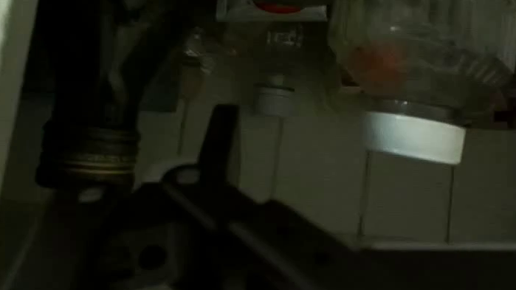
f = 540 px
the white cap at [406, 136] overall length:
37 mm
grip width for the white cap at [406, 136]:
14 mm
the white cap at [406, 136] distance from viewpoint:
198 mm
